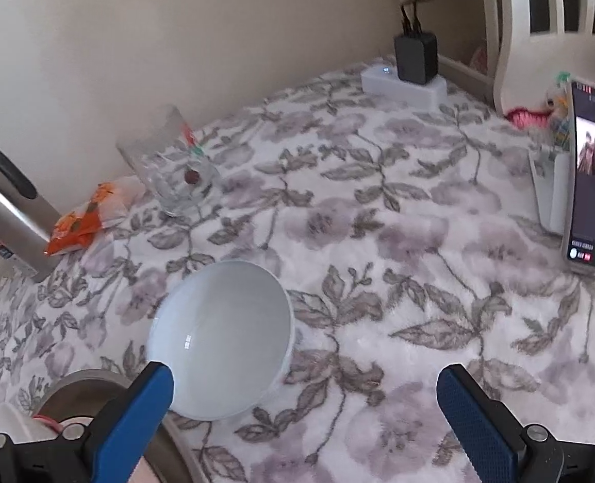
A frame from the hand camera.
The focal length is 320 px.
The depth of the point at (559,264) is 19.6 centimeters.
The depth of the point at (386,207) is 28.2 centimeters.
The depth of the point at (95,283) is 34.8 centimeters.
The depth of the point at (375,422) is 18.0 centimeters.
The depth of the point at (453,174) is 28.3 centimeters.
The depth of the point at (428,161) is 30.2 centimeters.
